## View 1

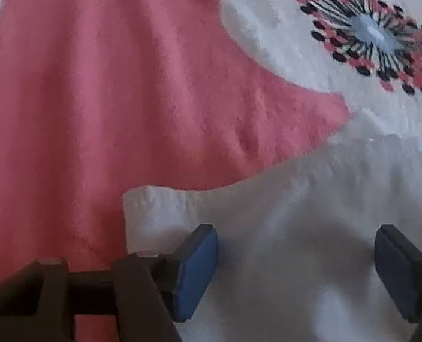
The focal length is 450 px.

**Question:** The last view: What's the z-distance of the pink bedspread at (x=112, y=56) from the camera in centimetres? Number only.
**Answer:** 24.6

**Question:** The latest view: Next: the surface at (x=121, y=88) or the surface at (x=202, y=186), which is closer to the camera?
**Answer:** surface at (x=202, y=186)

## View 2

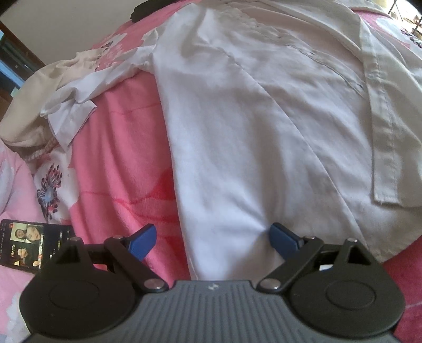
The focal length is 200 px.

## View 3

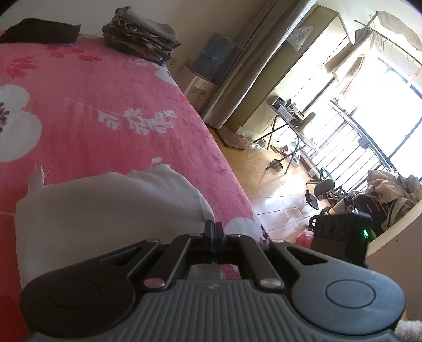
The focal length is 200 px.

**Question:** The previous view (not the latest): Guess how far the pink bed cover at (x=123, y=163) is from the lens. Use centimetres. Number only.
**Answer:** 21.6

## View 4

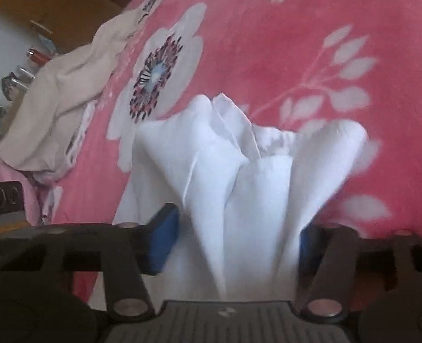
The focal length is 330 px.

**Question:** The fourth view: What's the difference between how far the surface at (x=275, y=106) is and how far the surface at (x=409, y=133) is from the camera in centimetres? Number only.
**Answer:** 7.8

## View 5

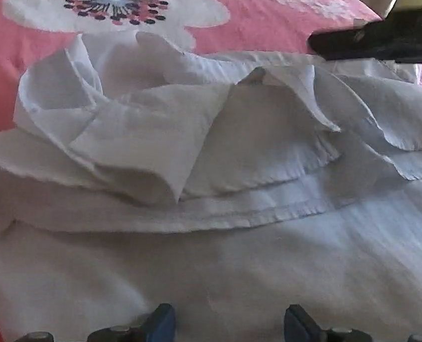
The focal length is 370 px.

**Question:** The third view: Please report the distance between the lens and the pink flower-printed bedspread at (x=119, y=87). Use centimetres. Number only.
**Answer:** 36.1

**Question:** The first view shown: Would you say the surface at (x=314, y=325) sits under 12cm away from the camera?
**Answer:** No

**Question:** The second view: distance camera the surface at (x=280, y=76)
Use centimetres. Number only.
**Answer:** 18.6

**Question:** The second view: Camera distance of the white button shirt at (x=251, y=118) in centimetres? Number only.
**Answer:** 17.8

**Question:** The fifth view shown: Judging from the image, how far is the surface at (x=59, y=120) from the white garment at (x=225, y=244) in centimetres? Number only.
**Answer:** 10.5

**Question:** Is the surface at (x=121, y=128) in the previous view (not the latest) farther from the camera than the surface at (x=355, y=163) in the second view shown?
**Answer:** Yes

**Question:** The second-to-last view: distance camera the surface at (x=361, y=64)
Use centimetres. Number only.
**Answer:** 14.4

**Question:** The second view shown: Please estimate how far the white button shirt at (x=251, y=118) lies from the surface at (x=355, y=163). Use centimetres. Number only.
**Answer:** 10.5

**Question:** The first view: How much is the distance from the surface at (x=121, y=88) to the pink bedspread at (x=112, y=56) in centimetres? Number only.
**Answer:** 2.8

